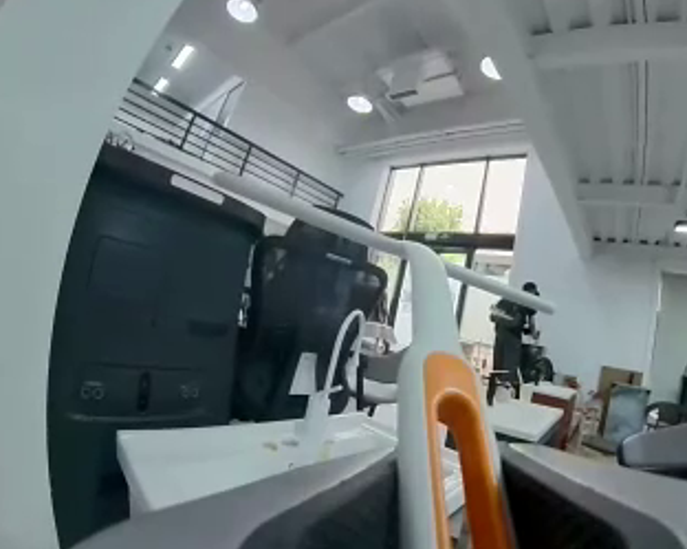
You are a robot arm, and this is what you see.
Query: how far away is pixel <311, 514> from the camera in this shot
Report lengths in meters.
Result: 0.07
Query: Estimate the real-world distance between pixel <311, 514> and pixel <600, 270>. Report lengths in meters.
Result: 5.22
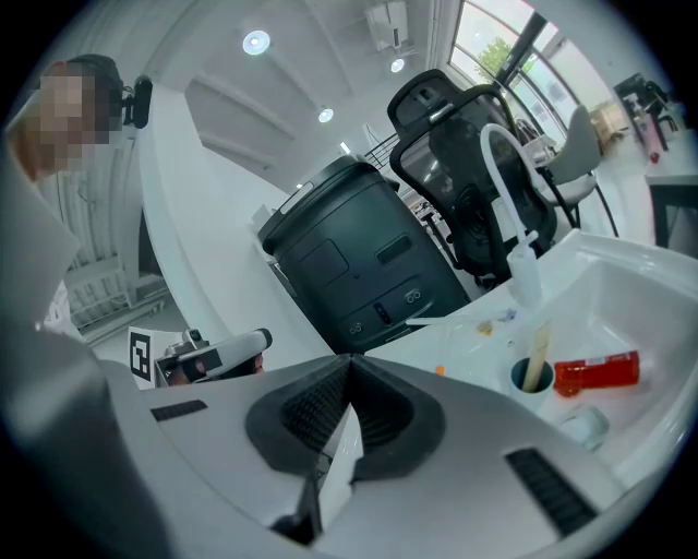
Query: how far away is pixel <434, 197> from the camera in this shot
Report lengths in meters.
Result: 0.57
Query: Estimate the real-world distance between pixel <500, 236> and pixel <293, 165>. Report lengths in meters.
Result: 6.12
